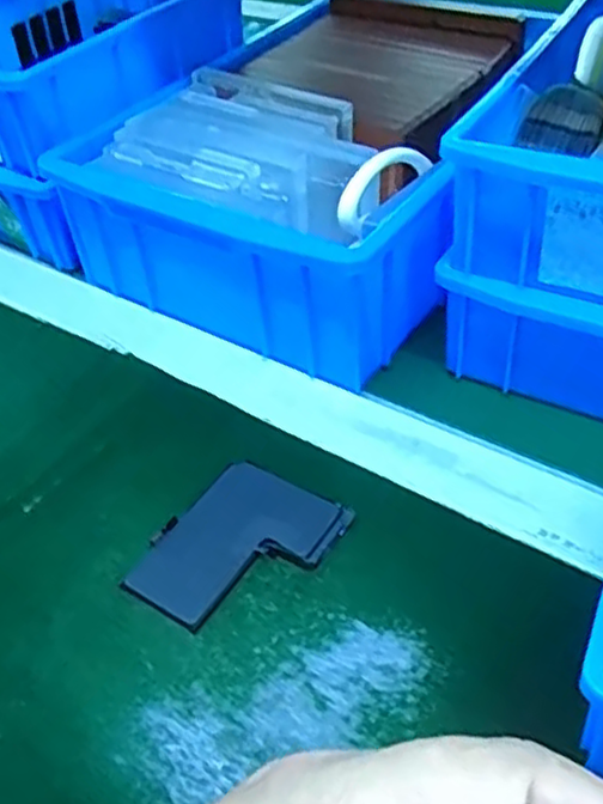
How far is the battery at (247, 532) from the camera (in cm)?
32.0
